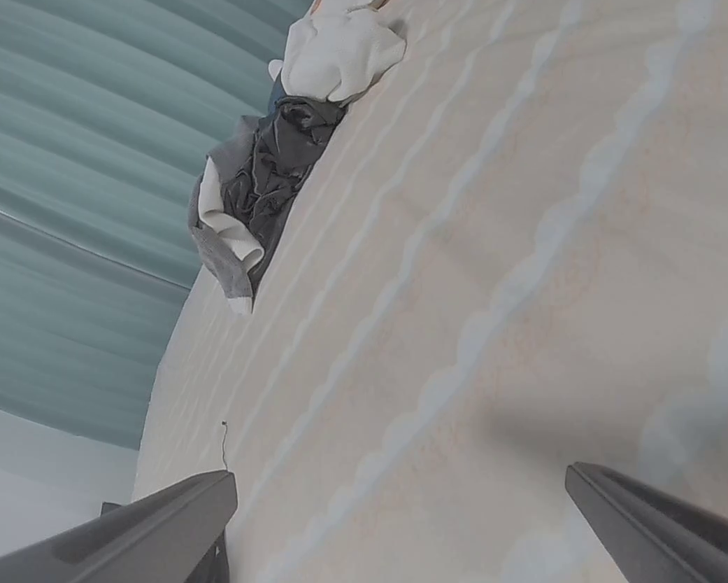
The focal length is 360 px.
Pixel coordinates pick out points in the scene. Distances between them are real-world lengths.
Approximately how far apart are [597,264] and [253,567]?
302 millimetres

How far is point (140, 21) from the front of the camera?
115.1cm

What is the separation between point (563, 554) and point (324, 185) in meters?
0.39

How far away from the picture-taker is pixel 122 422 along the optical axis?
7.510ft

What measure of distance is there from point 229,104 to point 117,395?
6.515 feet

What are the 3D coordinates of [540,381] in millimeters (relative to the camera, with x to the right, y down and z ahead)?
(59, 30, 111)

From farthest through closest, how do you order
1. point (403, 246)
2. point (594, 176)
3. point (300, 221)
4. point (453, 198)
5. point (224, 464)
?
1. point (300, 221)
2. point (224, 464)
3. point (403, 246)
4. point (453, 198)
5. point (594, 176)

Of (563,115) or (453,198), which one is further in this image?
(453,198)

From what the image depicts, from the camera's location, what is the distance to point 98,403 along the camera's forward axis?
2.14 m

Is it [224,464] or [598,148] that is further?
[224,464]

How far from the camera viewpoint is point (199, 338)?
775 mm

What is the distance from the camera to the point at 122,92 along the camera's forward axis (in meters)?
1.29

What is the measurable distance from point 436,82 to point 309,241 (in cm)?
19.3

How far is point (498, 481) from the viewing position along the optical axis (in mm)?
110

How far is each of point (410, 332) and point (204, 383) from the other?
0.50 m

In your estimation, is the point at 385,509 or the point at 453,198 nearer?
the point at 385,509

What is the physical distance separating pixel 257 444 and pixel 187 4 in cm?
169.3

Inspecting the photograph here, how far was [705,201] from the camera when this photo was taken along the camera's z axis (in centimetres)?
7.8

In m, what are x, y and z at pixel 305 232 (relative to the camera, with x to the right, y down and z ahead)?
(-0.063, -0.064, 0.392)

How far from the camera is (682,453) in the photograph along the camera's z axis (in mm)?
66

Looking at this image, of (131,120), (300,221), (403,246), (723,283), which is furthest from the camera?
(131,120)

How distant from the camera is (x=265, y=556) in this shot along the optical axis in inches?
8.81

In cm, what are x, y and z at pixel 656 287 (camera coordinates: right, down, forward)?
(8.5, -0.1, 8.6)
